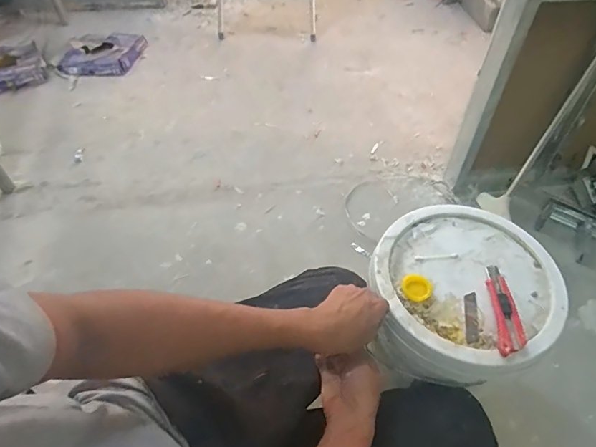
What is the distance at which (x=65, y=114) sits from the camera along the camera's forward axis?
1.55m

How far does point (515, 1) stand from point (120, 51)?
1503 millimetres

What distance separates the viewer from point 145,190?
4.224 ft

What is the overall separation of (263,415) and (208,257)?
25.32 inches

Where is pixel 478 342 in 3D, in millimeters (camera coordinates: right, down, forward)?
(253, 167, 564)

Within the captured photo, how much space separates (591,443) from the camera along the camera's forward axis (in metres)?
0.77

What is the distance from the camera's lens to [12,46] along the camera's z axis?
1839 mm

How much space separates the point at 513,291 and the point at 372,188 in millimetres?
684

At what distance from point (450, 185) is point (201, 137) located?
85.8 cm

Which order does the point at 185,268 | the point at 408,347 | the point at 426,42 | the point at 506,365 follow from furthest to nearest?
the point at 426,42, the point at 185,268, the point at 408,347, the point at 506,365

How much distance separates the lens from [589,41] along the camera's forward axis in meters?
0.94

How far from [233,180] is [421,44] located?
3.502ft

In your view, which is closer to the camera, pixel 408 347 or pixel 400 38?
pixel 408 347

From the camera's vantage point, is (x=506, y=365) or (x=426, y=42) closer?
(x=506, y=365)

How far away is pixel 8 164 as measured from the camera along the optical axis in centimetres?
143.2

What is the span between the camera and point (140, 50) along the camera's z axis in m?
1.77

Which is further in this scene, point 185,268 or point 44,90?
point 44,90

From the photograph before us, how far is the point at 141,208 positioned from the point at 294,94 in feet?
2.34

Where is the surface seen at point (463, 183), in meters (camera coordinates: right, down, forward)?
(0.497, -0.119, 1.211)

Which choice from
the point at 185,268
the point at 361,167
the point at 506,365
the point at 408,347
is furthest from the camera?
the point at 361,167

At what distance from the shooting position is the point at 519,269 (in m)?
0.64

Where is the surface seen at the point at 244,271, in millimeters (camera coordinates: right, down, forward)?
(-137, 123, 1071)

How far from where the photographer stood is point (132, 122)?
4.947 feet
